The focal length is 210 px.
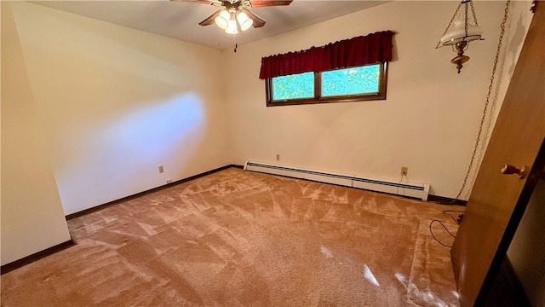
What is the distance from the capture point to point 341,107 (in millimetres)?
2975

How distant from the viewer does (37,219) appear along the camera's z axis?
1.78 m

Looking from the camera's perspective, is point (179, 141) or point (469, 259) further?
point (179, 141)

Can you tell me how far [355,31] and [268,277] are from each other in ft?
9.78

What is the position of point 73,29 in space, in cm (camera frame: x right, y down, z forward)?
(-227, -142, 236)

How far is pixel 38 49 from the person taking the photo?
2.16 m

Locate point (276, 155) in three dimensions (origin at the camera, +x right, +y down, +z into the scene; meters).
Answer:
(0.07, 0.04, 3.83)

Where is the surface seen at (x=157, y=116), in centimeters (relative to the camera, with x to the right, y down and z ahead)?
(-179, -58, 320)

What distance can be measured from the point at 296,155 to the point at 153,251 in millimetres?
2436

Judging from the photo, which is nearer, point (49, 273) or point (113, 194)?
point (49, 273)

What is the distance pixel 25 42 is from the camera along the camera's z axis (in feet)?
6.85

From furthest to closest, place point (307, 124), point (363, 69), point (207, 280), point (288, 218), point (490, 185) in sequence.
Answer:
point (307, 124)
point (363, 69)
point (288, 218)
point (207, 280)
point (490, 185)

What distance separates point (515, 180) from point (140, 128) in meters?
3.72

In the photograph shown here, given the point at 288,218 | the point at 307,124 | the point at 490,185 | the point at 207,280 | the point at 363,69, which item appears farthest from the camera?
the point at 307,124

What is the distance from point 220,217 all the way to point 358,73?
2.59m

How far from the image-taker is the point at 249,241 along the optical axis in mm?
1892

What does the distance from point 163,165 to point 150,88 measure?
121 cm

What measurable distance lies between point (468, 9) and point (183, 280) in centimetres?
356

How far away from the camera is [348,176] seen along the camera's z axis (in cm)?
304

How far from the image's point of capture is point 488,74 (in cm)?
208

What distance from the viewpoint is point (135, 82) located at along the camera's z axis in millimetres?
2924

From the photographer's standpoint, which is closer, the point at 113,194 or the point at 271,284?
the point at 271,284

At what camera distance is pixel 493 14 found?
1977mm
